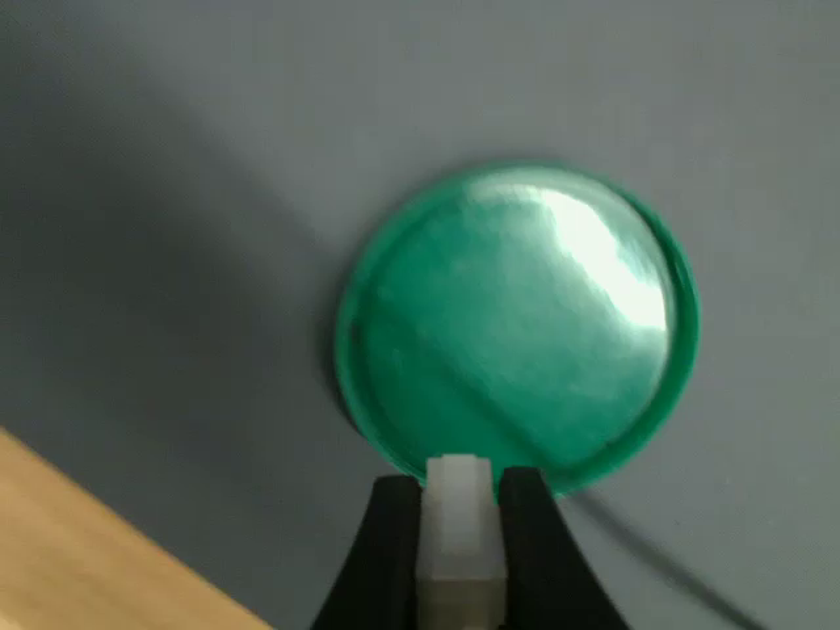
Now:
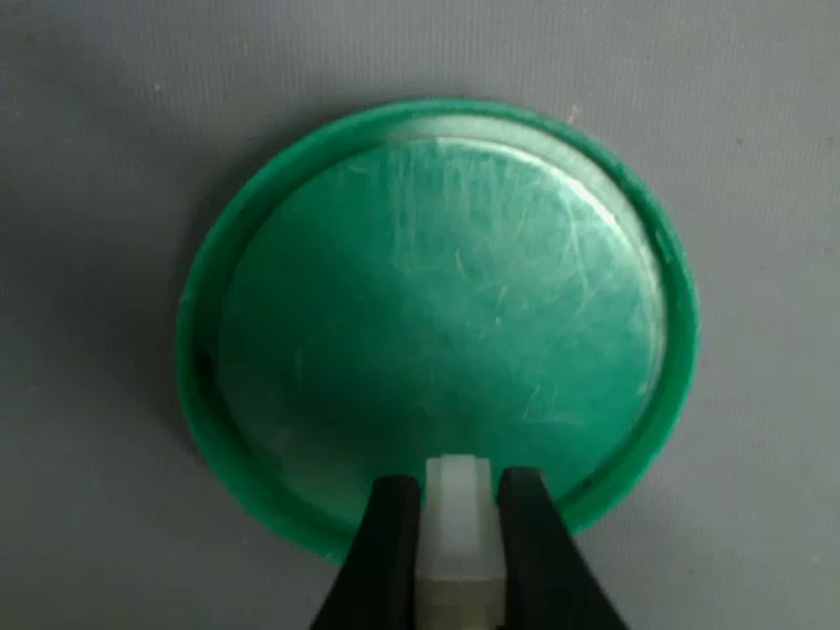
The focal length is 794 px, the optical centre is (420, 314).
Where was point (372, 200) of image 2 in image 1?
[484, 225]
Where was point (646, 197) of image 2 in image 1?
[671, 238]
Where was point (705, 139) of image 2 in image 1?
[710, 203]
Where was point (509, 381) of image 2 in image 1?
[563, 362]
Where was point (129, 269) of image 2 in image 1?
[311, 260]
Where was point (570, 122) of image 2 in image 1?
[621, 184]
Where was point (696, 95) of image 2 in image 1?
[706, 172]
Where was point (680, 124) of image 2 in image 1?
[694, 191]
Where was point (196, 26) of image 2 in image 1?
[385, 102]
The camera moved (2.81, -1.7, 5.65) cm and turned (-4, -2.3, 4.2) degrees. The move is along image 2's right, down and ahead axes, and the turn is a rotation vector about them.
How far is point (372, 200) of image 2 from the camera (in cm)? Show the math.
In image 1: (484, 225)
Lens distortion: small
With the camera's turn undone = (484, 225) rotated by (4, 2.3, -4.2) degrees = (508, 162)
Shift in x = 508 - 372 = 136 px
Pixels from centre = 508 - 420 = 88 px
Depth = (focal length * move right - pixels from centre * move ahead) / shift = (794 * 2.81 - 88 * 5.65) / 136 = (2231.14 - 497.2) / 136 = 1733.94 / 136 = 12.7 cm
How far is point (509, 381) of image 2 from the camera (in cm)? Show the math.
In image 1: (563, 362)
Lens distortion: small
With the camera's turn undone = (563, 362) rotated by (4, 2.3, -4.2) degrees = (597, 295)
Shift in x = 597 - 509 = 88 px
Pixels from centre = 597 - 420 = 177 px
Depth = (focal length * move right - pixels from centre * move ahead) / shift = (794 * 2.81 - 177 * 5.65) / 88 = (2231.14 - 1000.05) / 88 = 1231.09 / 88 = 14.0 cm
